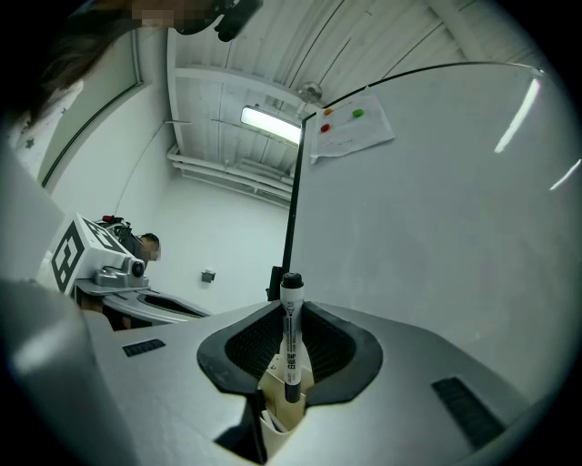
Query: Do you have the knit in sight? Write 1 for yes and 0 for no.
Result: 0
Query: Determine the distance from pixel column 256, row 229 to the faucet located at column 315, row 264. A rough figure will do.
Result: This image doesn't seem to have a faucet in it.
Query: Point to the black cap.
Result: column 291, row 280
